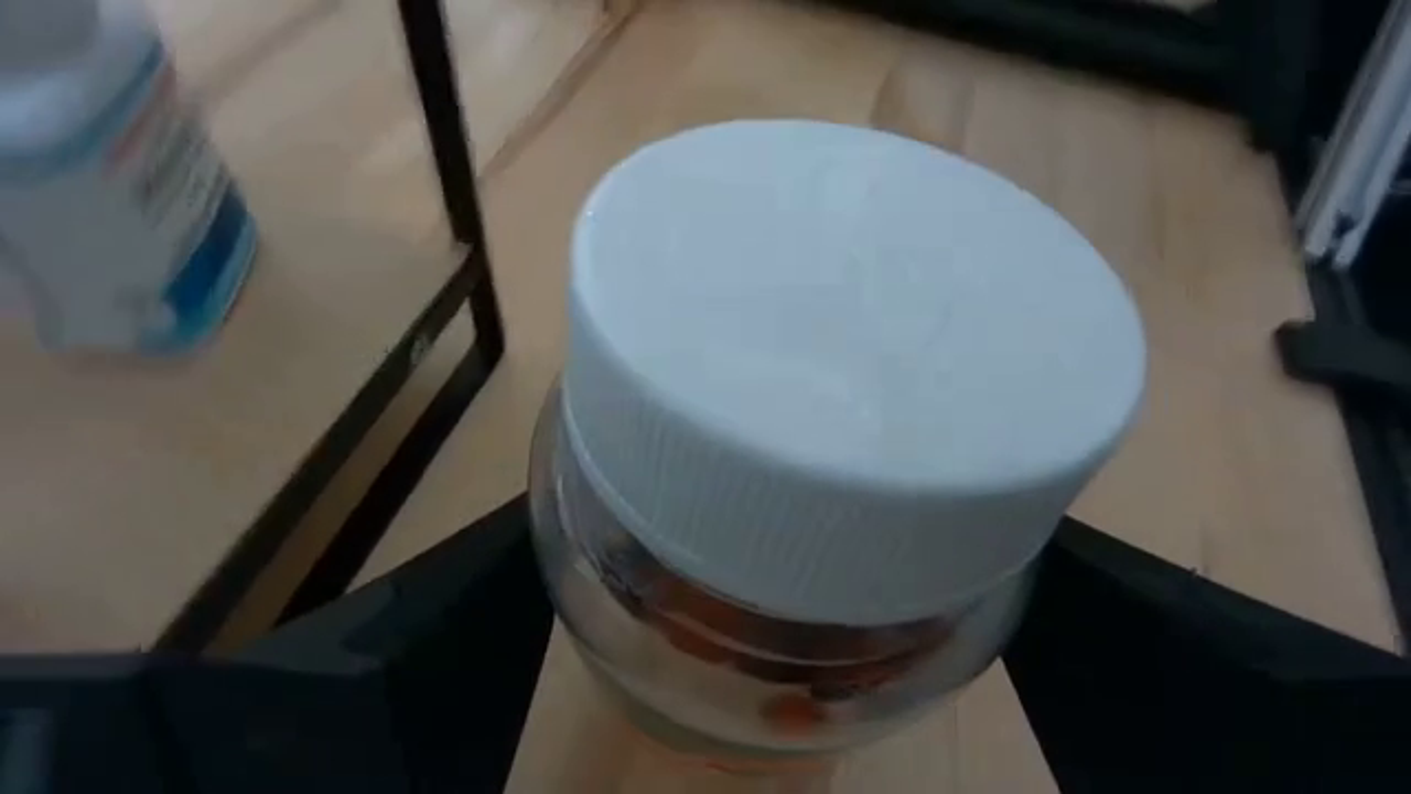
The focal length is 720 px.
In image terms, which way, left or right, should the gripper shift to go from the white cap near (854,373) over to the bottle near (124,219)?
Left.
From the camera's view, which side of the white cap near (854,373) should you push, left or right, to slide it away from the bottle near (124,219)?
Left.
